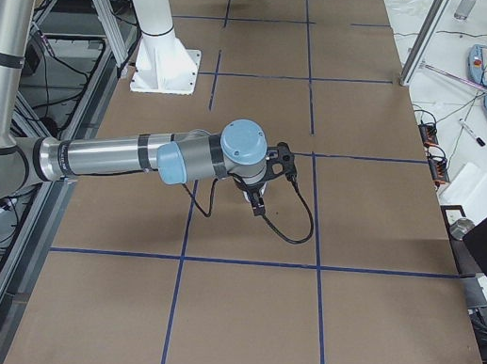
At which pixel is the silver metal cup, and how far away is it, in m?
(461, 227), 1.099 m
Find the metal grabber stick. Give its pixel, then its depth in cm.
(449, 75), 163.1 cm
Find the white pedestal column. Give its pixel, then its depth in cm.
(162, 64), 137.0 cm
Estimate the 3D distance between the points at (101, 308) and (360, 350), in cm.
69.5
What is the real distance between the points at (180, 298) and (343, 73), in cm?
110.6
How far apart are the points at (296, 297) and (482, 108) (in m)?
1.208
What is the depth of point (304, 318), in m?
0.929
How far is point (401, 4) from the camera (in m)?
1.943
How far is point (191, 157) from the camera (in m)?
0.600
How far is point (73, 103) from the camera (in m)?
2.368
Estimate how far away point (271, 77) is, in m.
1.470
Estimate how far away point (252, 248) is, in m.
1.038
